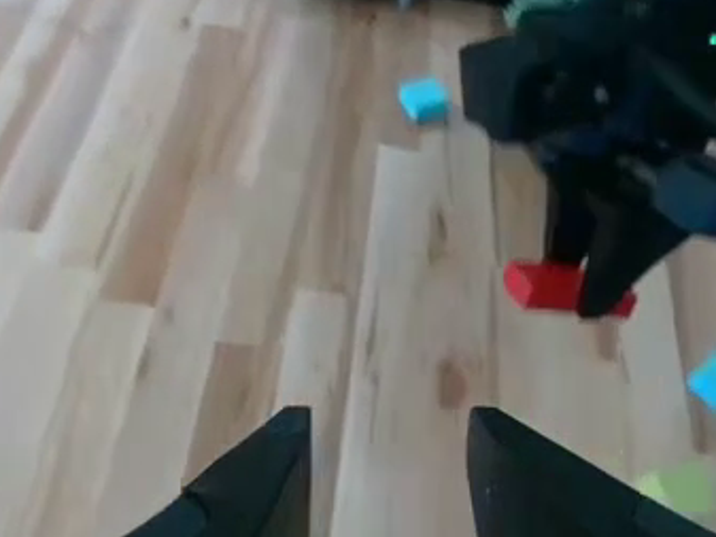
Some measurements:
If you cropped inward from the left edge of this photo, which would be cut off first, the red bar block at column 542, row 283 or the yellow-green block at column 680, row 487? The red bar block.
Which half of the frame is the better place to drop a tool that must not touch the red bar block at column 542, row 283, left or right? Left.
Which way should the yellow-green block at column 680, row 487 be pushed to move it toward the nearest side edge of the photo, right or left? Right.
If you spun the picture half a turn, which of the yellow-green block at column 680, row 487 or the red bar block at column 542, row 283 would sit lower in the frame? The red bar block.
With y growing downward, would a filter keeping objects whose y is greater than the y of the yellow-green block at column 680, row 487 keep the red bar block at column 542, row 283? No.
